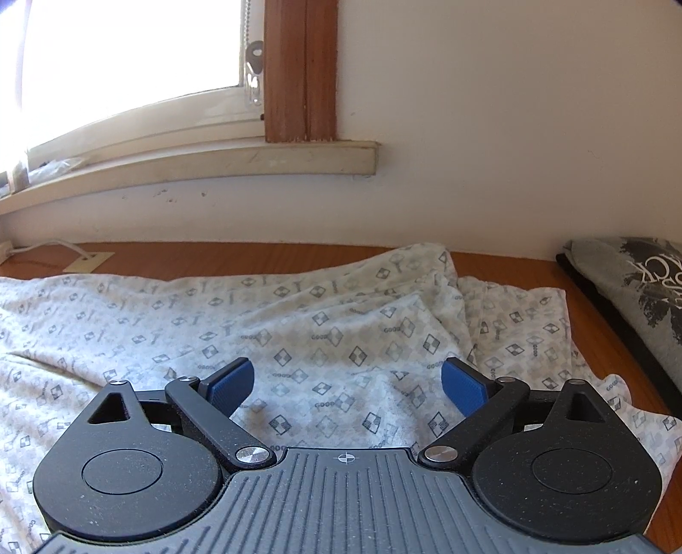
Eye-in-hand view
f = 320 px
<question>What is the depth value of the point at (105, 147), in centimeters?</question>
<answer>It's roughly 36.6 cm from the lens.</answer>
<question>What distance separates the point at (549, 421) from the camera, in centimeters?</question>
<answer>Roughly 6.0 cm.</answer>
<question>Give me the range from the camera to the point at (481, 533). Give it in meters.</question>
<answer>The camera is 0.034 m from the point at (481, 533).</answer>
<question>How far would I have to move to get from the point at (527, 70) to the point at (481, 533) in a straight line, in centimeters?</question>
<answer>approx 36.7 cm</answer>
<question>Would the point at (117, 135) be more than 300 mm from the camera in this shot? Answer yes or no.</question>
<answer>yes</answer>
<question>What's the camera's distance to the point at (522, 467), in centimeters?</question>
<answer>4.6 cm, roughly.</answer>
